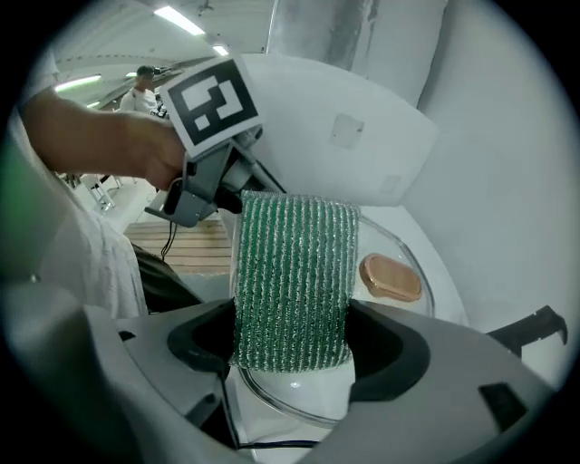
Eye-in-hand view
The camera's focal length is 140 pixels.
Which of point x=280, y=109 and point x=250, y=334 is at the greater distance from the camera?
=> point x=280, y=109
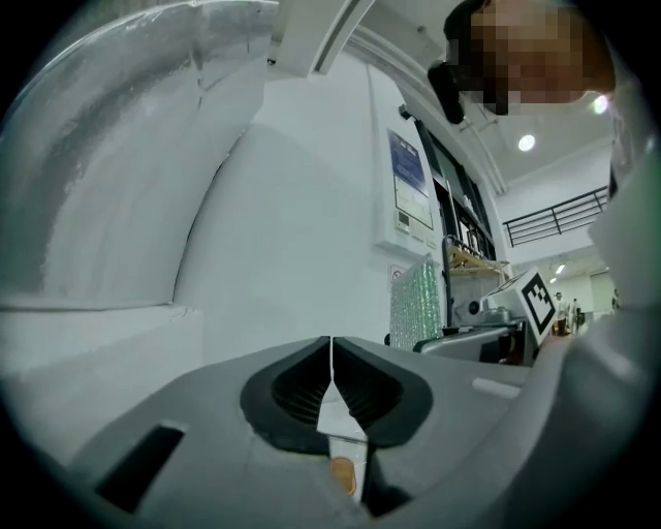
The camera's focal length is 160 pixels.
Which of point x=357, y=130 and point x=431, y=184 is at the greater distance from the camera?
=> point x=431, y=184
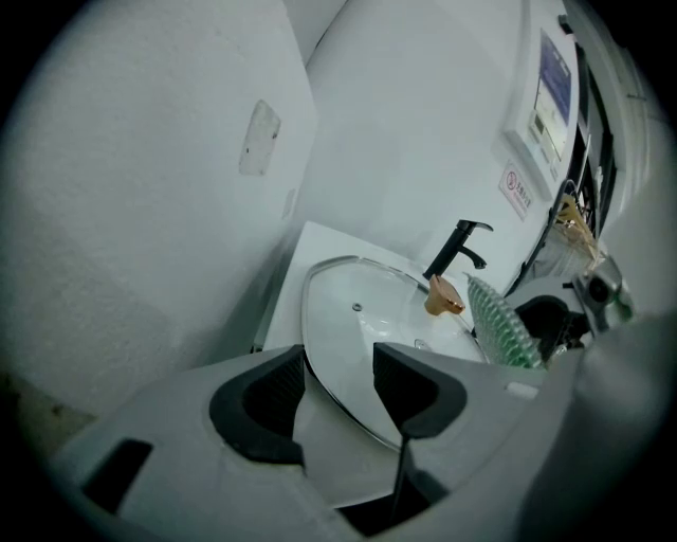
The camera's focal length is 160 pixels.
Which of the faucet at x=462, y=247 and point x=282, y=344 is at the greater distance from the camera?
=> the faucet at x=462, y=247
